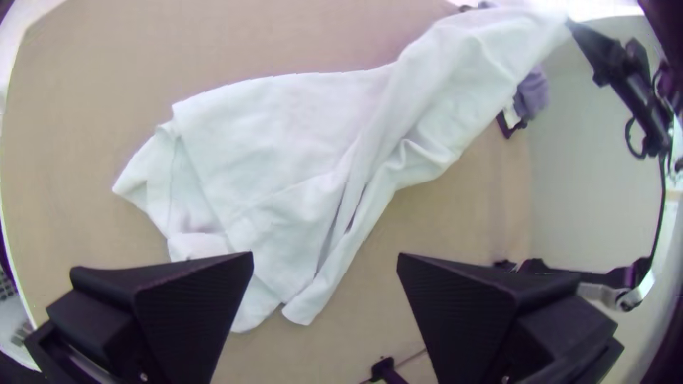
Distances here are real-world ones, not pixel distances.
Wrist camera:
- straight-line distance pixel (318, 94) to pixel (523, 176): 0.619 m
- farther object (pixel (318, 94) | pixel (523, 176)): pixel (523, 176)
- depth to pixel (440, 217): 0.384 m
